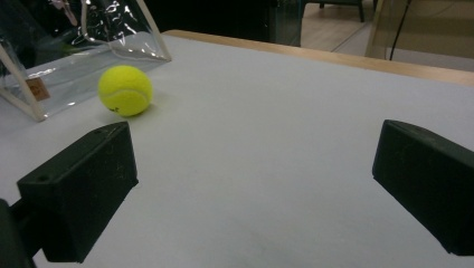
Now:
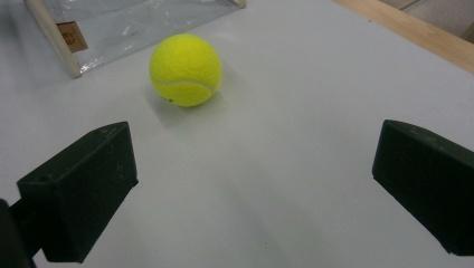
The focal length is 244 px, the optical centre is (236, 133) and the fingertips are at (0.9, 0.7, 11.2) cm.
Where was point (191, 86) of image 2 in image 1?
[129, 93]
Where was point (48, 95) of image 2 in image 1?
[17, 135]
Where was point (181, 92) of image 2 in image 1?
[122, 98]
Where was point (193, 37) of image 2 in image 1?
[127, 65]
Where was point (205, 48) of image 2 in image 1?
[135, 70]
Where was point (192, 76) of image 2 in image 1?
[129, 85]
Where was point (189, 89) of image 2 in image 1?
[128, 95]
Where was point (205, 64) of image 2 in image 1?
[136, 77]
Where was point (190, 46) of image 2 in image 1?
[125, 69]
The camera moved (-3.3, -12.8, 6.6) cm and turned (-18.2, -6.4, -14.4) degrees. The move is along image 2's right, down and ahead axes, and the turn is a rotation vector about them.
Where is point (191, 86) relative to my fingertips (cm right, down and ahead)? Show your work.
In image 1: (129, 93)
Lens distortion: small
With the camera's turn undone = (129, 93) rotated by (18.2, 6.4, 14.4) degrees = (173, -15)
Disparity in y = -15 - 86 = -101 px
Pixels from centre = -15 - 133 = -148 px
Depth = (focal length * move down - pixels from centre * move ahead) / disparity = (244 * (-12.8) - (-148) * 6.6) / (-101) = (-3123.2 - (-976.8)) / (-101) = -2146.4 / (-101) = 21.3 cm
Right of the camera = (x - centre x) * depth / focal length = (191 - 236) * 21.3 / 244 = -3.9 cm
Down from the camera = (y - centre y) * depth / focal length = (86 - 133) * 21.3 / 244 = -4.1 cm
From the fingertips = (right, down, depth) - fingertips = (-3.9, -4.1, 21.3) - (0.9, 0.7, 11.2) = (-4.8, -4.8, 10.1) cm
Between the fingers? no
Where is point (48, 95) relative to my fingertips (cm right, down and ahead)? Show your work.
In image 1: (17, 135)
Lens distortion: small
With the camera's turn undone = (17, 135) rotated by (18.2, 6.4, 14.4) degrees = (62, 7)
Disparity in y = 7 - 95 = -88 px
Pixels from centre = 7 - 133 = -126 px
Depth = (focal length * move down - pixels from centre * move ahead) / disparity = (244 * (-12.8) - (-126) * 6.6) / (-88) = (-3123.2 - (-831.6)) / (-88) = -2291.6 / (-88) = 26.0 cm
Right of the camera ≈ -20.3 cm
Down from the camera ≈ -4.1 cm
From the fingertips = (right, down, depth) - fingertips = (-20.3, -4.1, 26.0) - (0.9, 0.7, 11.2) = (-21.2, -4.8, 14.8) cm
Between the fingers? no
